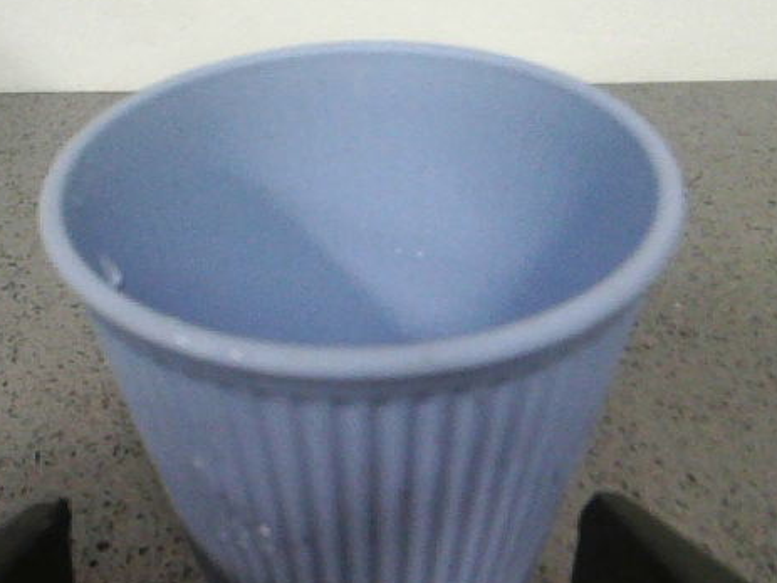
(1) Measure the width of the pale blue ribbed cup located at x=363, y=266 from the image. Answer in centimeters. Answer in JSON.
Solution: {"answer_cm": 7.5}
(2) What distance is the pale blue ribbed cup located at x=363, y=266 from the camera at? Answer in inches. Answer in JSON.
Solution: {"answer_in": 6.0}
